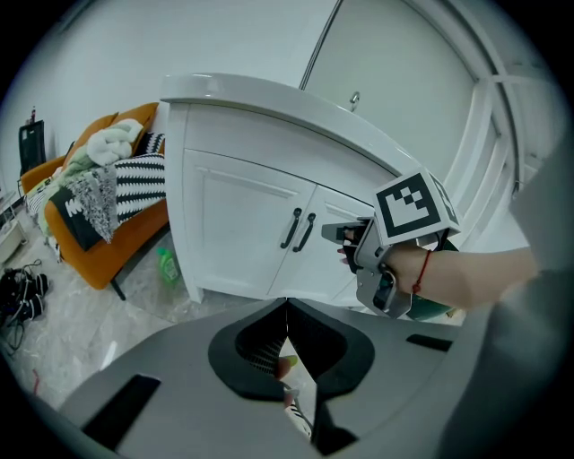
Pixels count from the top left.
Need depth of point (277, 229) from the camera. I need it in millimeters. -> About 337 mm
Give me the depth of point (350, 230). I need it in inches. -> About 7.0 in
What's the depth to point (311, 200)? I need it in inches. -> About 11.6 in
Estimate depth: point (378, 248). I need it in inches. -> About 4.8 in
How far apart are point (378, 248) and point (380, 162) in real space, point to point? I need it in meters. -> About 0.220 m
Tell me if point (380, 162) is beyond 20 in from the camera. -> Nope
